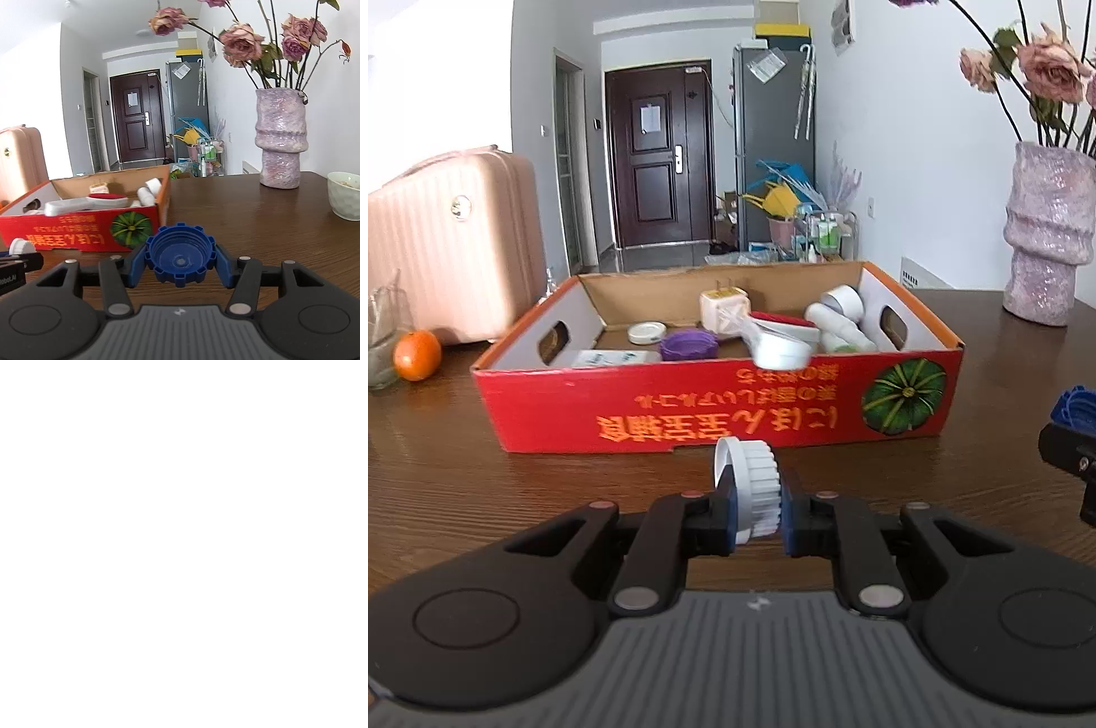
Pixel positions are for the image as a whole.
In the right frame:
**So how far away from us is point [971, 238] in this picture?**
98.2 centimetres.

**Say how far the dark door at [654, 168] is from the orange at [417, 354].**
456.2 centimetres.

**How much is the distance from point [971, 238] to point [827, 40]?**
197.1 centimetres.

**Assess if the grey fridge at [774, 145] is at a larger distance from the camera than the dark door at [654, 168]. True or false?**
False.

